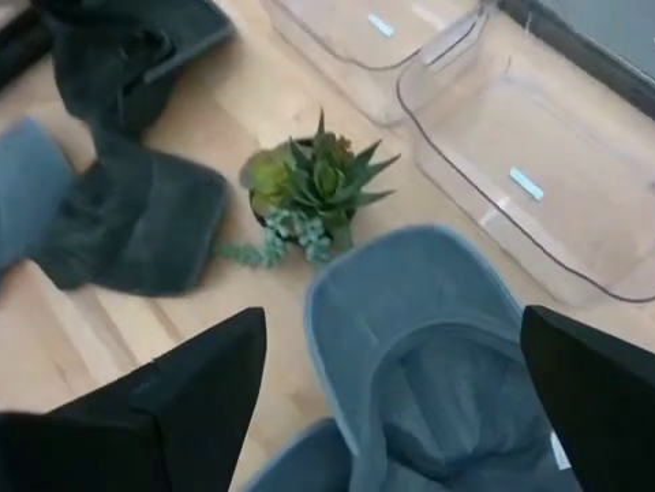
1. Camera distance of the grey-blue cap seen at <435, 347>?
Roughly 370 millimetres
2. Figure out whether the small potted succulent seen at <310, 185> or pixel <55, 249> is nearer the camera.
The small potted succulent seen at <310, 185>
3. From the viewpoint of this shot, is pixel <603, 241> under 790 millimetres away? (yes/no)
Yes
